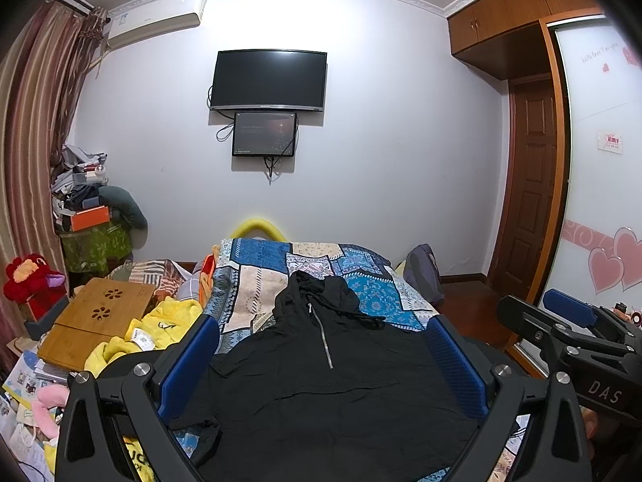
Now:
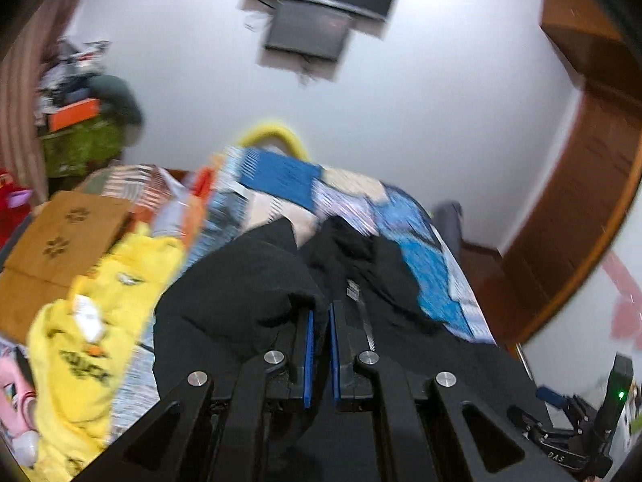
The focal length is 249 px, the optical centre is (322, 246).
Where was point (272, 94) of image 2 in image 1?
[248, 193]
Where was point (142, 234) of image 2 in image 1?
[170, 300]
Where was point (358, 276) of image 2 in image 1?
[313, 299]
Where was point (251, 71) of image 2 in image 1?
[228, 176]
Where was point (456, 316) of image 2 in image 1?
[409, 320]
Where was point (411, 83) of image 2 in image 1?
[355, 155]
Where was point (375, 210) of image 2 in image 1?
[333, 263]
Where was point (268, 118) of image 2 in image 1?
[249, 215]
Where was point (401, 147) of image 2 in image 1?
[362, 212]
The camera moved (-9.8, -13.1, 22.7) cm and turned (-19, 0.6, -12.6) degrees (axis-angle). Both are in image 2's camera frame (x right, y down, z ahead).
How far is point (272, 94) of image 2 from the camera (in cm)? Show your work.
Same point in image 1: (248, 193)
Lens distortion: too large to triangulate
Depth ≈ 109.9 cm
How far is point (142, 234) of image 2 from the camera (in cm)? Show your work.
Same point in image 1: (170, 300)
Lens distortion: too large to triangulate
Depth ≈ 42.3 cm
